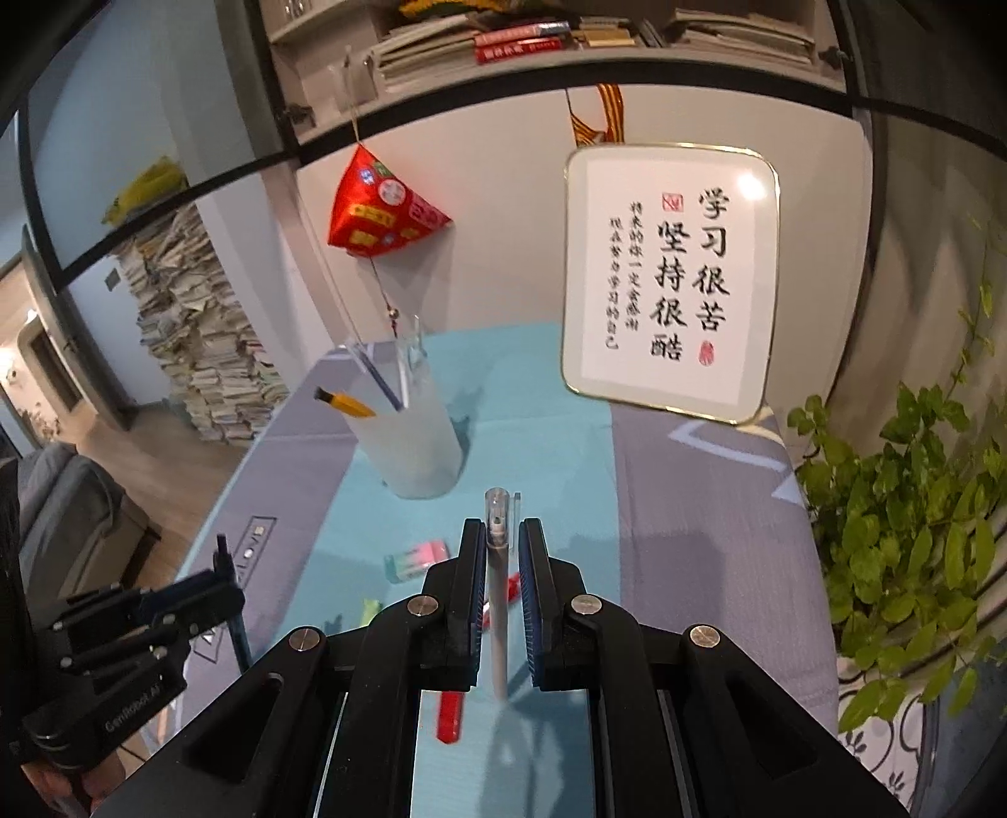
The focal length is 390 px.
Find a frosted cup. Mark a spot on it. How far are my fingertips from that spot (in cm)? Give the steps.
Where the fingertips would meet: pixel (504, 536), depth ≈ 12.9 cm
Frosted cup: pixel (410, 447), depth ≈ 27.6 cm
Ahead = object depth - fingertip depth = 27.6 - 12.9 = 14.7 cm
Right of the fingertips ≈ -6.6 cm
Down from the fingertips ≈ -2.4 cm
Distance = √(ahead² + right² + down²) = √(14.7² + (-6.6)² + (-2.4)²) = 16.3 cm
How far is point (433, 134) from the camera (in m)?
0.480
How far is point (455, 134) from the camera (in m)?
0.478
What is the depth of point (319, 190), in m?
0.572
